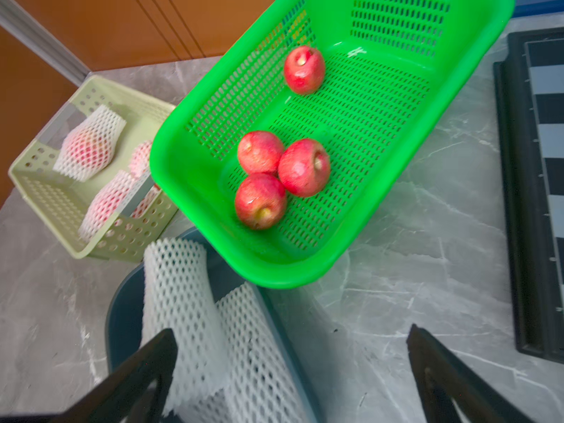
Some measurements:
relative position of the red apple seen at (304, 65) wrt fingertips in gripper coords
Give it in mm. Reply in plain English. Move the gripper 12 millimeters right, 104 millimeters up and 314 millimeters forward.
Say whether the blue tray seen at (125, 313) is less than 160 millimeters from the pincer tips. Nope.
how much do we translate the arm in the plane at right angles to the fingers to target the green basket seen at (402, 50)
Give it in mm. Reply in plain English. Shift 154 millimeters right and 123 millimeters up.
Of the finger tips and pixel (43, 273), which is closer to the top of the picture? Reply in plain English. Pixel (43, 273) is nearer the top of the picture than the finger tips.
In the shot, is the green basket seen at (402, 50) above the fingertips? Yep.
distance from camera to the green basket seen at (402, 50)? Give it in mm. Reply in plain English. The depth is 340 millimeters.
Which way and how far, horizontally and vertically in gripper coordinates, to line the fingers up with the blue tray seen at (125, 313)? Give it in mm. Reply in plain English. To center the blue tray seen at (125, 313) on the tool axis, the gripper moves 188 millimeters left and 129 millimeters down.
